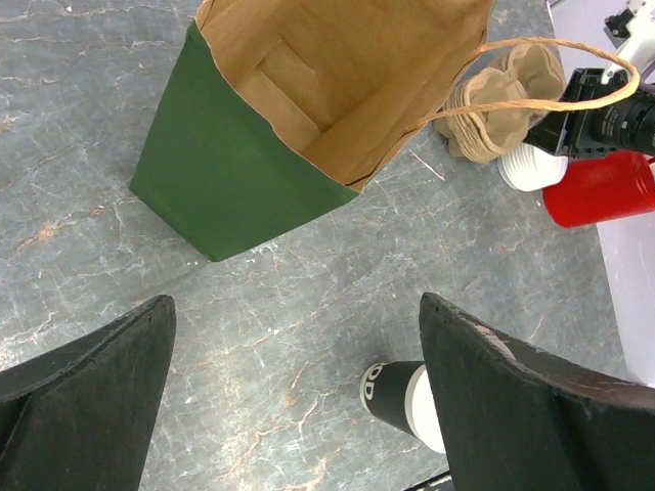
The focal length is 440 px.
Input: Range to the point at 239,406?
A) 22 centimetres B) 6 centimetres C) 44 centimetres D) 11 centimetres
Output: C
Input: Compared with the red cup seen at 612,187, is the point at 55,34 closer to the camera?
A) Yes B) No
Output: A
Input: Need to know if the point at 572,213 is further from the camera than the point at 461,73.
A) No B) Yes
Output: B
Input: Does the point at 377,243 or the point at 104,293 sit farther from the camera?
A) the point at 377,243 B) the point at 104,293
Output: A
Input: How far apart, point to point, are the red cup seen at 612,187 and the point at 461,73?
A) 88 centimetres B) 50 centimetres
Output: B
